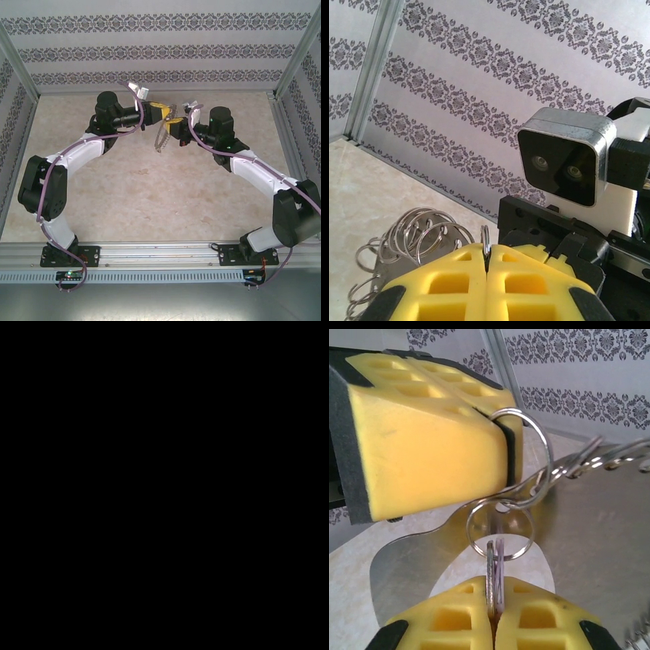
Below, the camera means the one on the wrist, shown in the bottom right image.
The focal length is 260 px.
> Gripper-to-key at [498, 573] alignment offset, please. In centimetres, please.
0.1 centimetres to the right; 1.9 centimetres up
